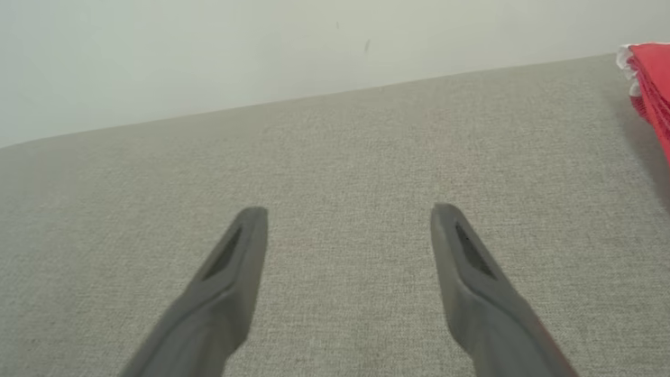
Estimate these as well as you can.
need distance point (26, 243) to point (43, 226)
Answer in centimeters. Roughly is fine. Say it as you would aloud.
two centimetres
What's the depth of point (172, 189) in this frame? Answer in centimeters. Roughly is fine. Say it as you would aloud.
thirty-five centimetres
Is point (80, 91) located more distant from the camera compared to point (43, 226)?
yes
